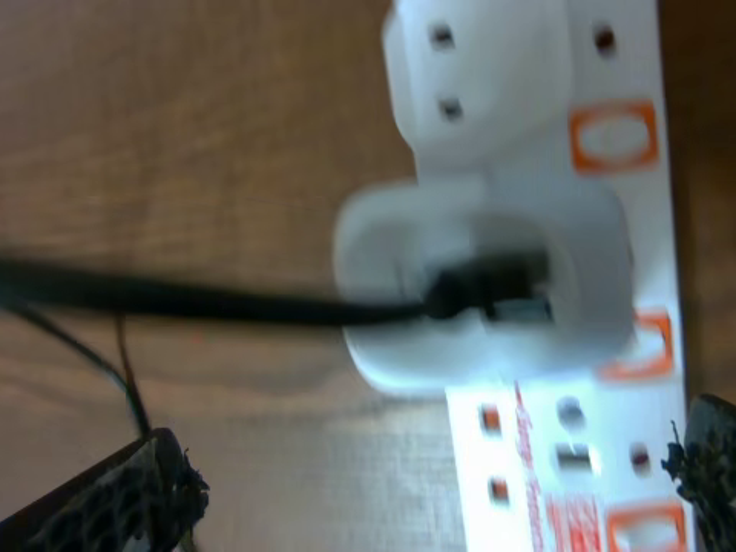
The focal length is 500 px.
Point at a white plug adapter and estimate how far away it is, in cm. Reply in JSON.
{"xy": [479, 63], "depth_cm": 13.0}
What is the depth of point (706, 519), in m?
0.088
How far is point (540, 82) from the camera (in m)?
0.125
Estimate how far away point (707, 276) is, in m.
0.148
